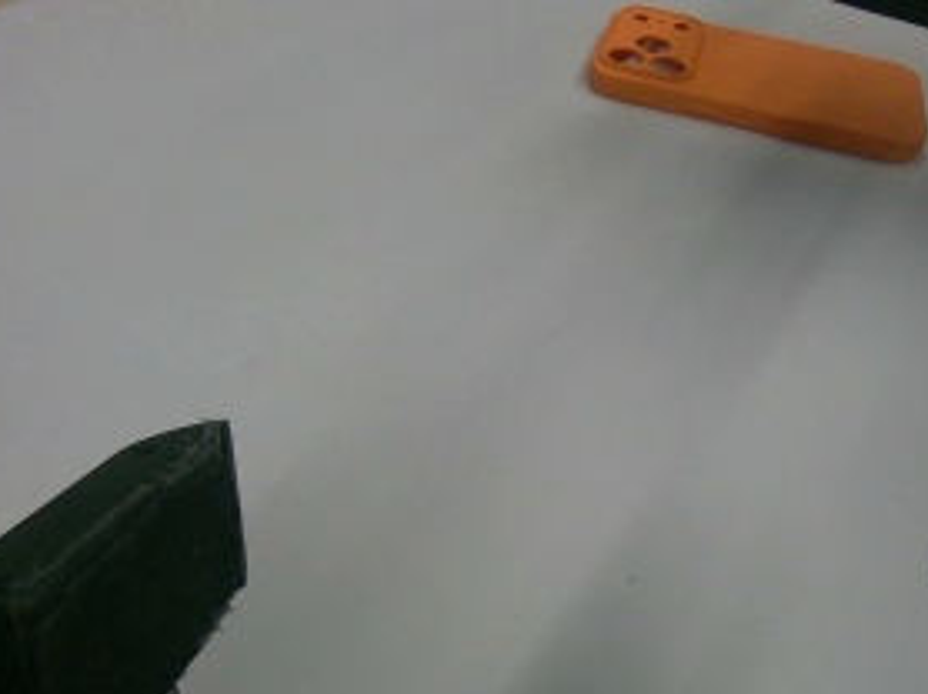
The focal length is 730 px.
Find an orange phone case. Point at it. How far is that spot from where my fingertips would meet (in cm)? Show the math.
Where the fingertips would meet: at (589, 448), depth ~ 11.4 cm
Orange phone case: at (752, 81), depth ~ 33.0 cm
Forward = object depth - fingertip depth = 33.0 - 11.4 = 21.6 cm
Right of the fingertips ~ 9.3 cm
Down from the fingertips ~ -15.4 cm
Straight-line distance = sqrt(forward**2 + right**2 + down**2) = sqrt(21.6**2 + 9.3**2 + (-15.4)**2) = 28.1 cm
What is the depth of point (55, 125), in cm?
28.0
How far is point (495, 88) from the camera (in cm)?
32.6
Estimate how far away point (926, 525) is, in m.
0.204
